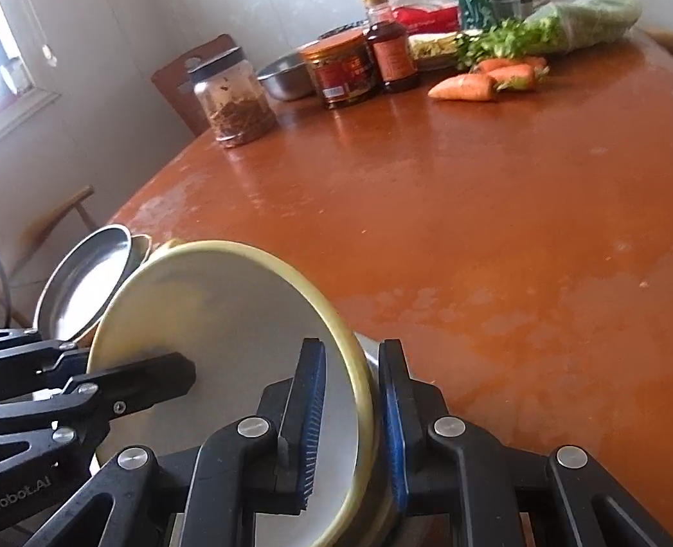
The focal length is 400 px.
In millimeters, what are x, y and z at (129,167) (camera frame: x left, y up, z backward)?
(741, 364, -1241)

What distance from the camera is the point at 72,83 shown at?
0.978 metres

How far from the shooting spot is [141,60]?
3.979 ft

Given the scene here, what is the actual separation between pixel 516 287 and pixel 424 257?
0.223 ft

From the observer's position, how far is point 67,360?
0.130 meters

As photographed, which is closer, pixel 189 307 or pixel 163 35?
pixel 189 307

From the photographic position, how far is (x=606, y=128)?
0.982 feet

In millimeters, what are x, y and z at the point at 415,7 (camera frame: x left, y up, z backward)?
(-149, 514, -634)

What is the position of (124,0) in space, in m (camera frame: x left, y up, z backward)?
(0.824, 1.009, -1.077)

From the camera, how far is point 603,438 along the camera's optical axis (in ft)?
0.453

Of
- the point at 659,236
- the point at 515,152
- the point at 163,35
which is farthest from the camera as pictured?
the point at 163,35

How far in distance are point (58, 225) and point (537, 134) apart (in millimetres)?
1224

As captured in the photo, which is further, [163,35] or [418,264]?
[163,35]

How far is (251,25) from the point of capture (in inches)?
48.65

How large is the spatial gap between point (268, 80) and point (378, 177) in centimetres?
39.4

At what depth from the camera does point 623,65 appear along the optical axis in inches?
15.33

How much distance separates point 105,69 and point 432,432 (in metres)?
1.496

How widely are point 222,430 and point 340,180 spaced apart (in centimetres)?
32.5

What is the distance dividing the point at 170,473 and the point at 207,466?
1.1 cm

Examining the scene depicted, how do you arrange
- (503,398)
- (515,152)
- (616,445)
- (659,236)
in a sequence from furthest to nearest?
(515,152) > (659,236) > (503,398) > (616,445)

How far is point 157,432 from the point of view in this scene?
147 mm

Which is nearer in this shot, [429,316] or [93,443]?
[93,443]

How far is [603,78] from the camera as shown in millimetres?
373
